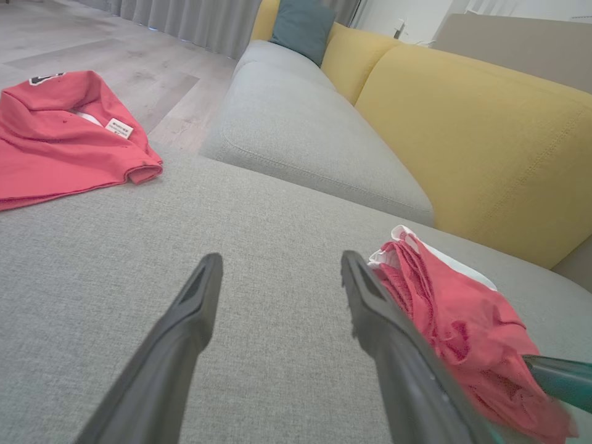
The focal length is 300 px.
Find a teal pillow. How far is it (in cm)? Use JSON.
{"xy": [306, 19], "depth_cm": 234.3}
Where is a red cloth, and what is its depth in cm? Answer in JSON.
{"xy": [12, 155], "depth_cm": 28.3}
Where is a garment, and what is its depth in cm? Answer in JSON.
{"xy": [462, 315], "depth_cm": 24.3}
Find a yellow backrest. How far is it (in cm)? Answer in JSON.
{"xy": [522, 153], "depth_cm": 60.3}
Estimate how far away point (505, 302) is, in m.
0.307
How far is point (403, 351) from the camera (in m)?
0.067
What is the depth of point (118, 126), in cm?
34.2
